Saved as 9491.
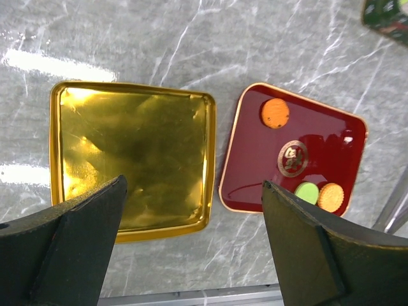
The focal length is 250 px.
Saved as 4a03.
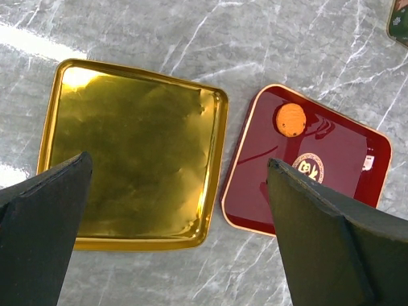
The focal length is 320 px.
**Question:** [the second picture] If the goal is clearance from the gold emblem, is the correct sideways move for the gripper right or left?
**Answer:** left

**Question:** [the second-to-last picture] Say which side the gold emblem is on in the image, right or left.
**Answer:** right

